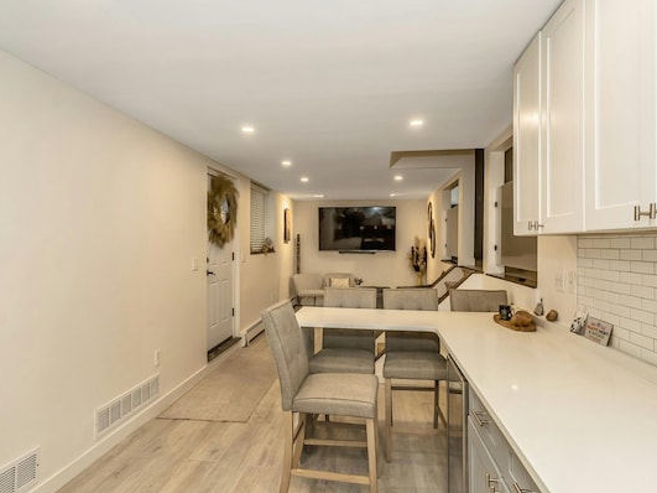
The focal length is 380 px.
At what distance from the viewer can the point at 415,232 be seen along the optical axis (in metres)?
8.32

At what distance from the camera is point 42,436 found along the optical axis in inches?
81.2

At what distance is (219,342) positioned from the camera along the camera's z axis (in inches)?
186

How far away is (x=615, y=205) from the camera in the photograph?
4.01ft

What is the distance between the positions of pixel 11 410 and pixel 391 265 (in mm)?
7175

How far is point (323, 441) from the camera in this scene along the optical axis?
2271 mm

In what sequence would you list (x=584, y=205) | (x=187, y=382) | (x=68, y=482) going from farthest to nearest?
(x=187, y=382) → (x=68, y=482) → (x=584, y=205)

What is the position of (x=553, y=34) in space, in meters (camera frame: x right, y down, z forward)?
(0.91, -0.86, 1.58)

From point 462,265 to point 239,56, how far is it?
11.9 ft

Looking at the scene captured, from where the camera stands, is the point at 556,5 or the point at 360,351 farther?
the point at 360,351

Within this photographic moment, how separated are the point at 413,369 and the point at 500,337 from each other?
59 cm

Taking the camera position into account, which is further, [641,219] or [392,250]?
[392,250]

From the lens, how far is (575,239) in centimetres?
207

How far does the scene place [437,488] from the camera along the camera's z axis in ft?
7.28

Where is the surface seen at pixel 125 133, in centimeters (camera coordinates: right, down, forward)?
(-149, -83, 277)

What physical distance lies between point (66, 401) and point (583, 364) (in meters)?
2.71

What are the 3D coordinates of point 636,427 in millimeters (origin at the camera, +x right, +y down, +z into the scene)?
(853, 503, 1087)

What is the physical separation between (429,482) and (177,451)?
1644 mm

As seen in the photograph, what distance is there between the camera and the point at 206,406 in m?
3.27

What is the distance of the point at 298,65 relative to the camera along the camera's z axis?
6.56 ft

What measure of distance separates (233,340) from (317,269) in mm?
3858

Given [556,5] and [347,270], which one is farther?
[347,270]

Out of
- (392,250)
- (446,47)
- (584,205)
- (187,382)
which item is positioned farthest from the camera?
(392,250)
